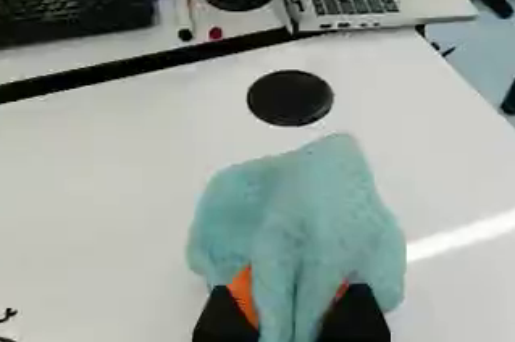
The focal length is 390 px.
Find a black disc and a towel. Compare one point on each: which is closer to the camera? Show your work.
Black disc: at (288, 97), depth ≈ 40.2 cm
Towel: at (305, 254), depth ≈ 13.4 cm
Compare the depths: 13.4 < 40.2
Answer: towel
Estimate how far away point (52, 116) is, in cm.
38.9
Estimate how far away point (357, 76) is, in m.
0.423
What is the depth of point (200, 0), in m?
0.484
